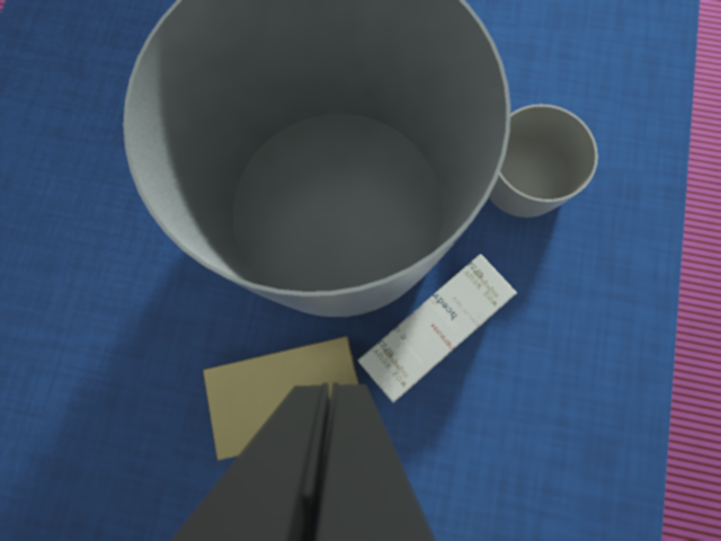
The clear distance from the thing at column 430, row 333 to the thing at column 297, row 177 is 1.2 cm.
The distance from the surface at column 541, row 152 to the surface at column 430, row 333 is 16.8 cm.
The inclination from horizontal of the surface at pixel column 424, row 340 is 0°.
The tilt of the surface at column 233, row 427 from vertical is 90°.
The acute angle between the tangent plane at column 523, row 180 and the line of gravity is 90°.
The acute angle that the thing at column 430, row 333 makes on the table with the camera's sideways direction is 40°.
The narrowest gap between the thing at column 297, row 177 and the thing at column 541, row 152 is 2.6 cm.
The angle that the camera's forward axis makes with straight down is 12°.
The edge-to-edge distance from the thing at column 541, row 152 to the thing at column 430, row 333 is 4.9 cm.
